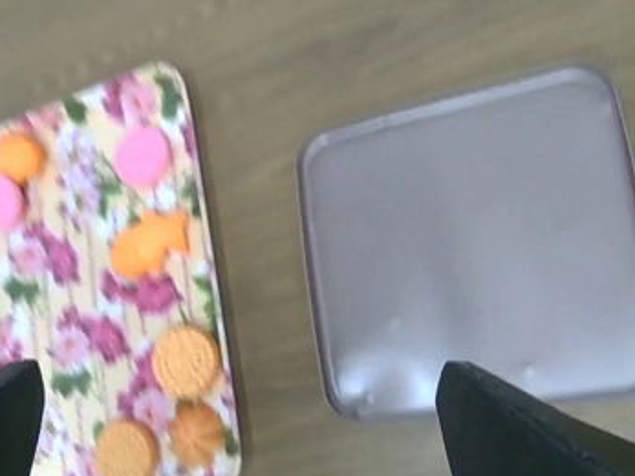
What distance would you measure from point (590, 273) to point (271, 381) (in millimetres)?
197

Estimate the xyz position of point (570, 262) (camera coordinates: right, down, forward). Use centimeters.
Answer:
(13.9, 1.5, 41.3)

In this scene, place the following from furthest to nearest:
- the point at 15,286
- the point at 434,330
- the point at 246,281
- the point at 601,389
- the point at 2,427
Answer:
1. the point at 15,286
2. the point at 246,281
3. the point at 434,330
4. the point at 601,389
5. the point at 2,427

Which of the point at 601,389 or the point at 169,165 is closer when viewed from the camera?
the point at 601,389

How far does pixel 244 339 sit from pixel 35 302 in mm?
172

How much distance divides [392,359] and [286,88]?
191 mm

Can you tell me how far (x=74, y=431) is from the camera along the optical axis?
48.8 centimetres

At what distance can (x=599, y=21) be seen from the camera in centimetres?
43.3

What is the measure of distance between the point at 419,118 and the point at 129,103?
0.686ft

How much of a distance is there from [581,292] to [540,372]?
4.9 centimetres

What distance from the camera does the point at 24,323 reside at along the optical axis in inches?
20.30

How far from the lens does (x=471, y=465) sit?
0.127 meters

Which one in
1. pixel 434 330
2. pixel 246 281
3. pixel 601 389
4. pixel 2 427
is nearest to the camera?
pixel 2 427

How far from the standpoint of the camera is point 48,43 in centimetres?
55.6

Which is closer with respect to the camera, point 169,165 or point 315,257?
point 315,257

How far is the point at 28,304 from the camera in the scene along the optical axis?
1.695 ft

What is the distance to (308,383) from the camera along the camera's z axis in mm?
447

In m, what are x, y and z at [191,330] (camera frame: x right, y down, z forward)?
(-0.083, 0.061, 0.460)

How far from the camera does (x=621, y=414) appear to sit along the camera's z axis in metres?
0.392

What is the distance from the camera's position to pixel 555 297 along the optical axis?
16.23 inches

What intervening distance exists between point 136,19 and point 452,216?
27.7cm

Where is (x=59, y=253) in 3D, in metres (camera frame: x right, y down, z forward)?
(-0.191, 0.011, 0.514)

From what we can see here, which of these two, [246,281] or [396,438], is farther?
[246,281]
